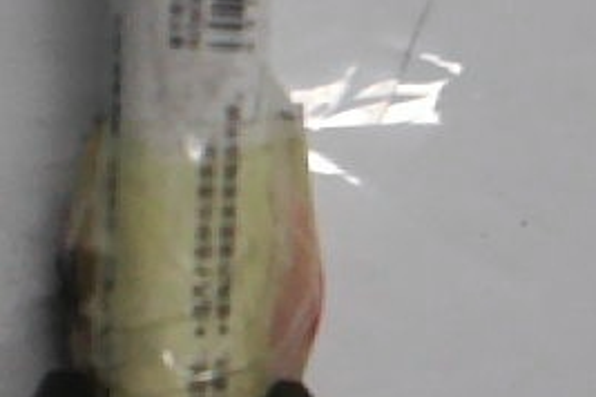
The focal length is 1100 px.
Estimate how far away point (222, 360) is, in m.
0.102
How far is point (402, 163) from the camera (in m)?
0.132
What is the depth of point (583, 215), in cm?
13.7
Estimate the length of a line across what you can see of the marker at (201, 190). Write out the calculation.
Real size ≈ 2.3 cm
Edges: (81, 195), (307, 186)
Apparent size = sqrt((307 - 81)^2 + (195 - 186)^2) = 226 px
